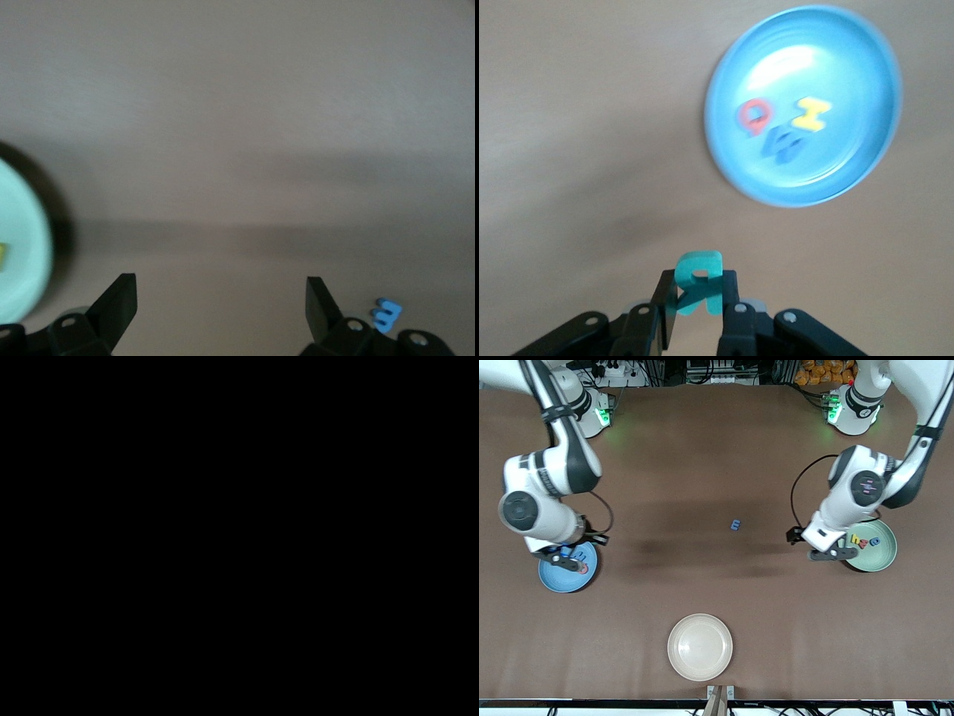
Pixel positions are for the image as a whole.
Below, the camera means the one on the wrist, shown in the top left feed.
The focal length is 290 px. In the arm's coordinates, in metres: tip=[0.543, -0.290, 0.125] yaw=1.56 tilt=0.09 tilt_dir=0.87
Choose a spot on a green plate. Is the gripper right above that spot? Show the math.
Green plate: at (18, 253)
Going straight down, the gripper lands at: (221, 224)
Offset right in the image ≈ -0.198 m
Offset up in the image ≈ -0.021 m
Image right, in the arm's axes = (cos(yaw), sin(yaw)) = (cos(1.56), sin(1.56)) = (0.011, 1.000)
Image up, in the arm's axes = (-sin(yaw), cos(yaw)) = (-1.000, 0.011)
Move = offset right * image right + offset up * image up = -0.198 * (0.011, 1.000) + (-0.021) * (-1.000, 0.011) = (0.019, -0.198) m
Target = tip + move = (0.543, -0.290) + (0.019, -0.198) = (0.562, -0.488) m
Length of the move = sqrt(0.019^2 + (-0.198)^2) = 0.199 m
Lined up (within 0.02 m)? 0.199 >= 0.02, so no
